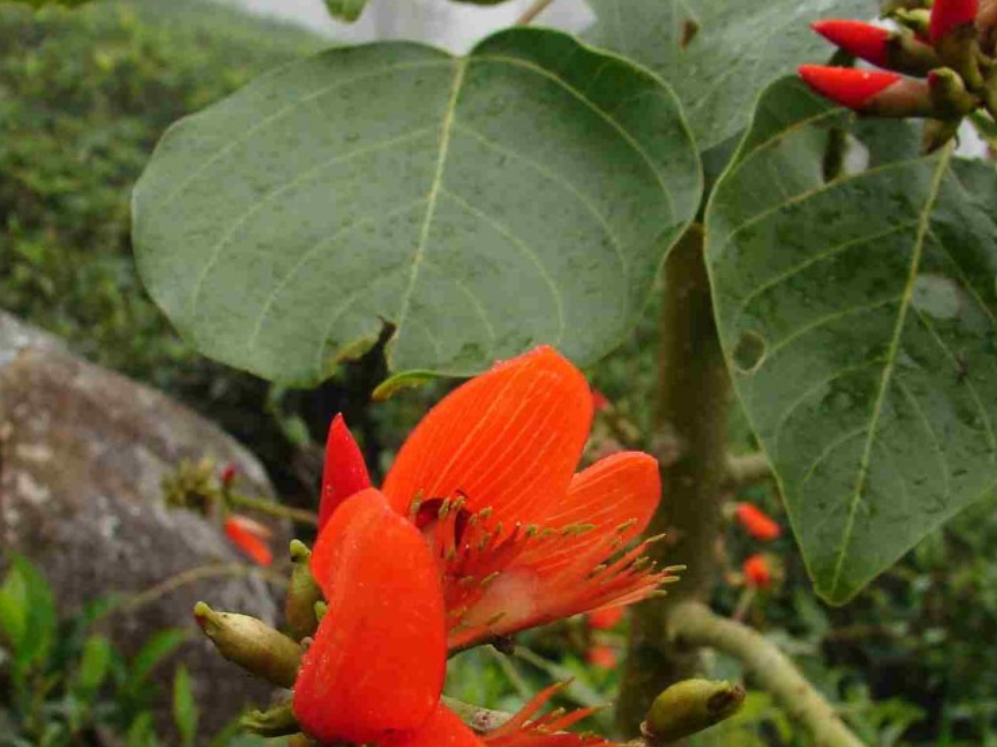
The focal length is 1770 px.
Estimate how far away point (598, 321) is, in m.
0.427
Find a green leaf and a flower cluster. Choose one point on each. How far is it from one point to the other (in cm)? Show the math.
Green leaf: pixel (416, 204), depth ≈ 43.8 cm
Flower cluster: pixel (456, 591), depth ≈ 33.1 cm
Gap across the image ≈ 8.3 cm
Depth gap = 43.8 − 33.1 = 10.7 cm
Distance = √(gap across the image² + depth gap²) = √(8.3² + 10.7²) = 13.5 cm
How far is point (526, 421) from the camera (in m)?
0.324
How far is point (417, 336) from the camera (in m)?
0.420
